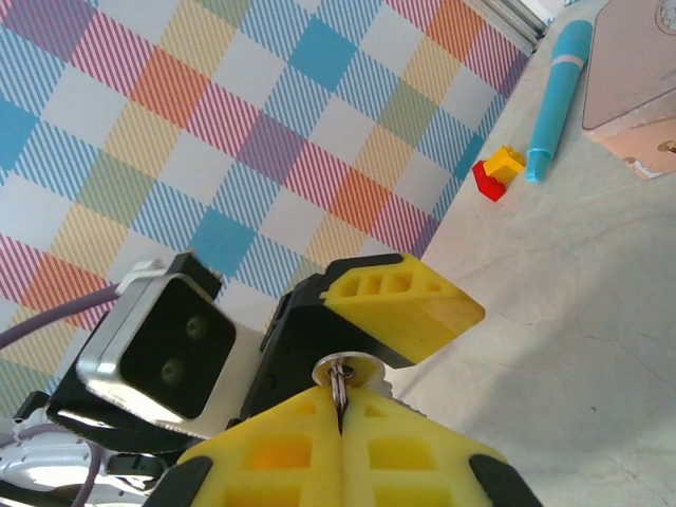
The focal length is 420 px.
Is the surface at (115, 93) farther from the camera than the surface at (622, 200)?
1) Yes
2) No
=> 1
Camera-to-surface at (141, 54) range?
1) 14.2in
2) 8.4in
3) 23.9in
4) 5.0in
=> 3
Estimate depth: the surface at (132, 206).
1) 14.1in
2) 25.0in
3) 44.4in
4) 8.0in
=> 2
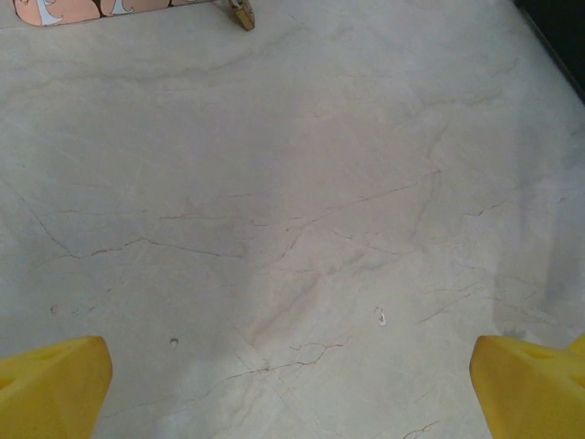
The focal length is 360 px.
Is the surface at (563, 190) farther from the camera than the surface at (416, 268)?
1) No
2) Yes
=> 2
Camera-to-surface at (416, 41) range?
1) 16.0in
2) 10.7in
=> 1
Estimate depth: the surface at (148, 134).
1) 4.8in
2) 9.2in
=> 2
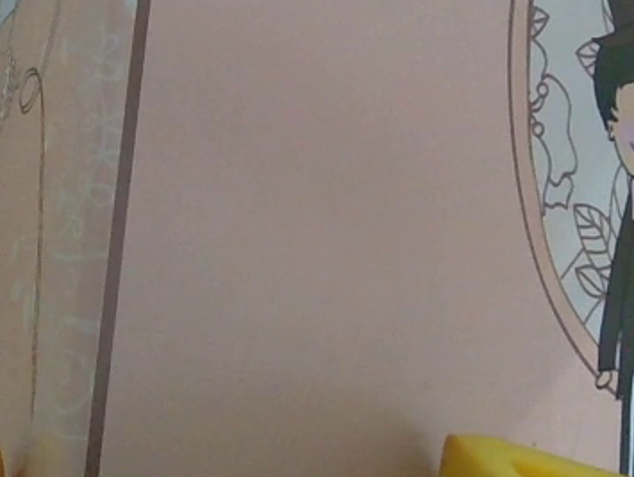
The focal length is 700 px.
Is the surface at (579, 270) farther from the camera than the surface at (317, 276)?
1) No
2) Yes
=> 2
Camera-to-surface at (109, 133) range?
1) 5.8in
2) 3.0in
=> 2
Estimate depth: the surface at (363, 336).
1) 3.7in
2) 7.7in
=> 1
